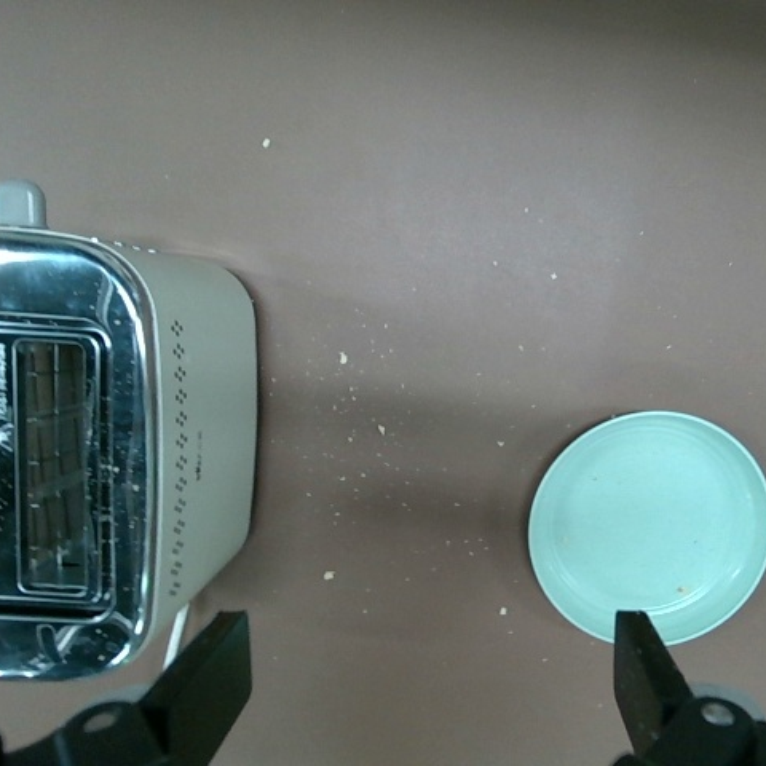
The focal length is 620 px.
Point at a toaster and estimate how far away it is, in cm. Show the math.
Pixel: (107, 399)
Opposite edges: (106, 241), (106, 669)
Size in the image = 669 − 241 = 428 px
True size ≈ 23.7 cm
Depth = focal length × true size / size in the image = 620 × 23.7 / 428 = 34.3 cm
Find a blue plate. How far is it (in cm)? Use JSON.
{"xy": [650, 519], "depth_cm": 51.7}
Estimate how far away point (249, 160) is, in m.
0.482
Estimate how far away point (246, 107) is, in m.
0.477
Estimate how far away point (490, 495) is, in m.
0.518
